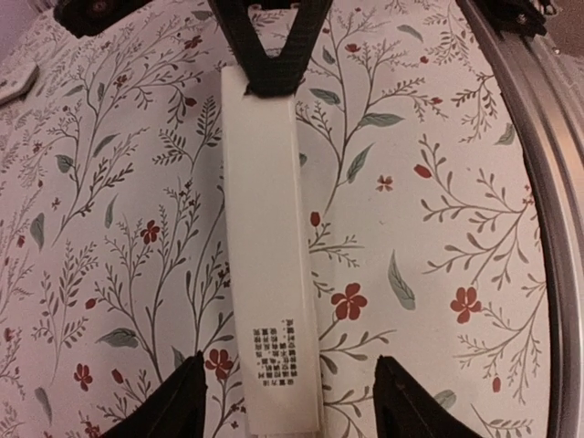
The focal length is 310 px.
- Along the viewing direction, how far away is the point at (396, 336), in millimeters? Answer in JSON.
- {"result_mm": 140}
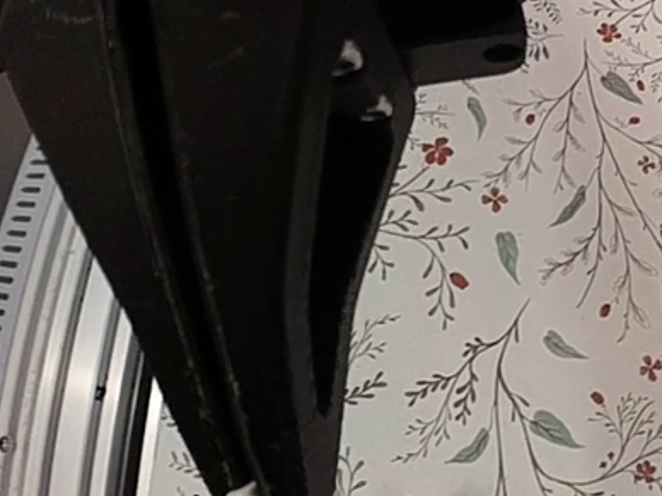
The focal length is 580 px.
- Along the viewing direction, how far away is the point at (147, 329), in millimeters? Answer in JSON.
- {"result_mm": 71}
